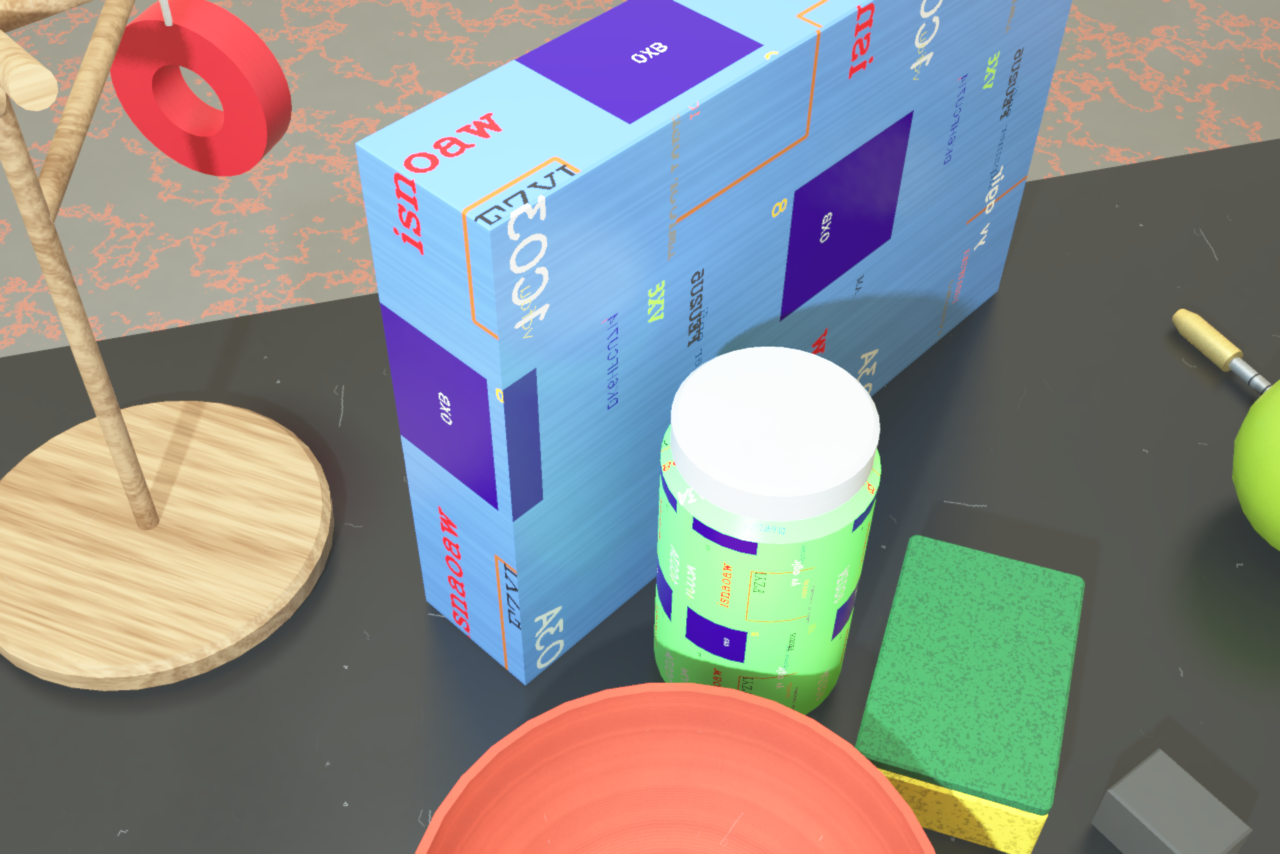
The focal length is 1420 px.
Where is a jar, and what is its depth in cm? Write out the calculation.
Location: (763, 524)
Opposite edges: (659, 503), (865, 545)
Apparent span = √((865 - 659)² + (545 - 503)²) = 210 px
Real span ≈ 6.5 cm
Distance = focal length × real span / apparent span = 1420 × 6.5 / 210 = 44.0 cm
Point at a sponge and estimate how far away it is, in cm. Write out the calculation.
Location: (974, 691)
Opposite edges: (939, 831), (1009, 558)
Apparent span = √((1009 - 939)² + (831 - 558)²) = 282 px
Real span ≈ 10.0 cm
Distance = focal length × real span / apparent span = 1420 × 10.0 / 282 = 50.4 cm
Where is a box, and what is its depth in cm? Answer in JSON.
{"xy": [672, 259], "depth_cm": 43.1}
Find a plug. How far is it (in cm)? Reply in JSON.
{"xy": [1217, 348], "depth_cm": 62.1}
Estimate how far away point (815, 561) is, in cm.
42.7
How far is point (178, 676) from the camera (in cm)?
50.1
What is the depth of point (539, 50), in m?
0.416
